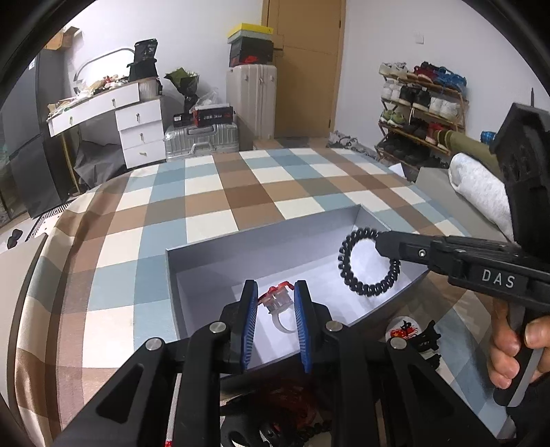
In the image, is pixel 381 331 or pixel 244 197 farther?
pixel 244 197

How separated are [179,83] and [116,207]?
150.4cm

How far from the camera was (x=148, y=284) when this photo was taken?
0.18m

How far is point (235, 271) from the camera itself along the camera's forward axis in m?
0.18

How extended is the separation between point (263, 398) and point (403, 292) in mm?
119

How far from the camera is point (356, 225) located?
0.673 feet

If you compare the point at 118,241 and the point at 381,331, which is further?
the point at 118,241

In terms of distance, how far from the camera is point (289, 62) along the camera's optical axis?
1538 millimetres

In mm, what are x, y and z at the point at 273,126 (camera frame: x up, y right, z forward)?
(829, -9, 1474)

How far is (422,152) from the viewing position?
47.24 inches

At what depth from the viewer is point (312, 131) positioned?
7.013 ft

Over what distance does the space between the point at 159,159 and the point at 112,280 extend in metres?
1.47

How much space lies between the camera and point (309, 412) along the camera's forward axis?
101 mm

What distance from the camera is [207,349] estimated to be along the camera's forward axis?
0.06 meters

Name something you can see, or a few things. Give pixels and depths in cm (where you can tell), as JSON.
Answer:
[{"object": "red flag", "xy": [404, 330], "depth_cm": 15.2}, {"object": "checked cloth", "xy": [213, 192], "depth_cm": 32.5}, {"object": "grey open box", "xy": [261, 247], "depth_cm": 17.8}, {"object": "black spiral band", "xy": [370, 263]}]

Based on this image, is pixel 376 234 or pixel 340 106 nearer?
pixel 376 234

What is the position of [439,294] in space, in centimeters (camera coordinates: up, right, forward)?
(-7.1, 19.5, 18.9)

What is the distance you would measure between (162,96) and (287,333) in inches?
66.13
